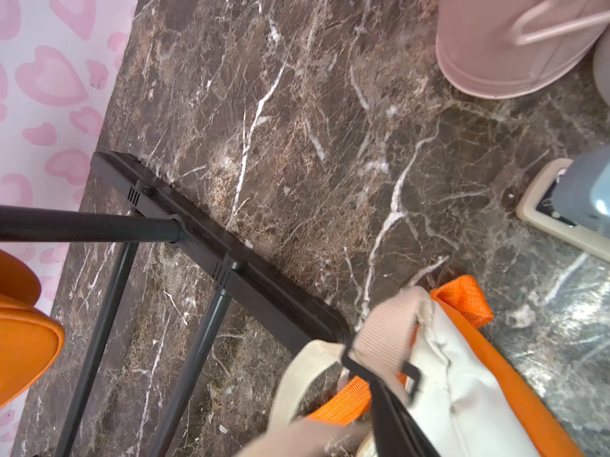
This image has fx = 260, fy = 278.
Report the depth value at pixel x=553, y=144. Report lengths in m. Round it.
Around 0.17m.
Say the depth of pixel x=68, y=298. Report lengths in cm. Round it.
Around 46cm.
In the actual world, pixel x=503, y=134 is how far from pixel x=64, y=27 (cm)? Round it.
Around 53cm.
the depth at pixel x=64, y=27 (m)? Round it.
Around 0.35m.
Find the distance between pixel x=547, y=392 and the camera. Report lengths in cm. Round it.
Around 16cm.
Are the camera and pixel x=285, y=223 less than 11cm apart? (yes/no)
No.
